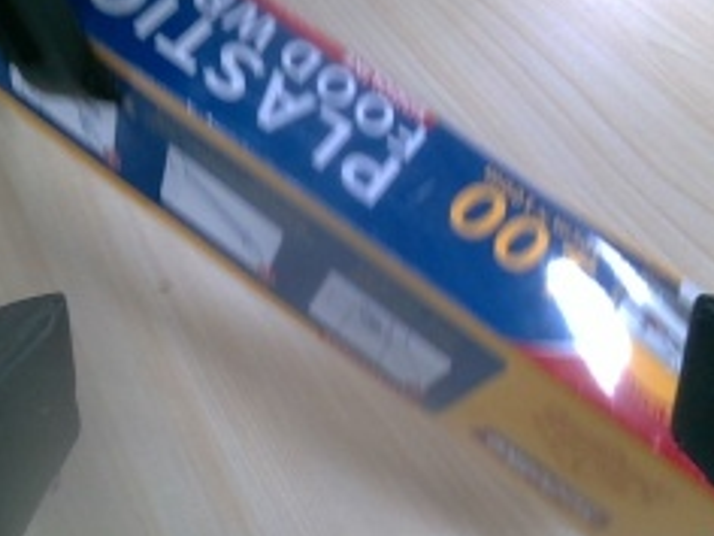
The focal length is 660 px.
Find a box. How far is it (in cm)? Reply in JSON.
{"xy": [500, 310], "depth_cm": 14.5}
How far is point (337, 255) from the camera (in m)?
0.15
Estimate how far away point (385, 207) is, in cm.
14.7
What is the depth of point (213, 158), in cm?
15.4
